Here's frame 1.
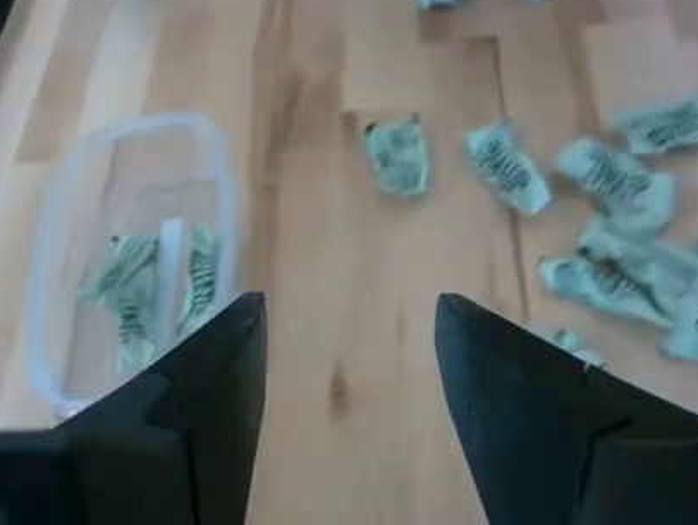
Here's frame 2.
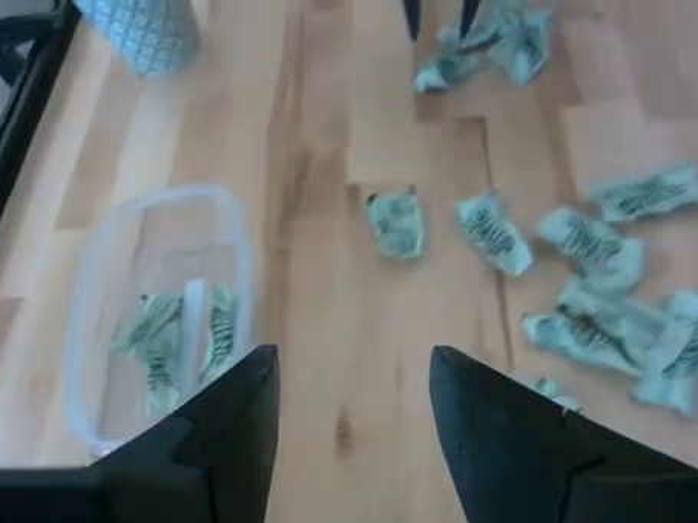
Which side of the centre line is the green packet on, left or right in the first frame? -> Right.
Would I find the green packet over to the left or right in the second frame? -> Right.
